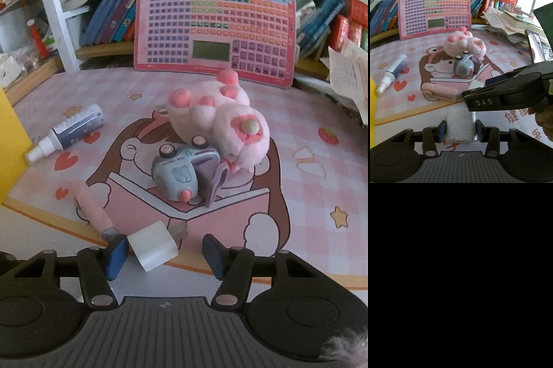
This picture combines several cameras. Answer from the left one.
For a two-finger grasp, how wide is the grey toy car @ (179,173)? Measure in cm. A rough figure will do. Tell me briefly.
Close to 6cm.
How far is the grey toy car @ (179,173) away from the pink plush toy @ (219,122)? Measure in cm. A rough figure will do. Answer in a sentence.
I'd say 6cm.
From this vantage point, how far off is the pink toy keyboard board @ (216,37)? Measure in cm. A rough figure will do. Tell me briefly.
Around 31cm.
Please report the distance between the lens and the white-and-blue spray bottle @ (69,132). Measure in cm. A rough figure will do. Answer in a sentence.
The white-and-blue spray bottle @ (69,132) sits about 24cm away.
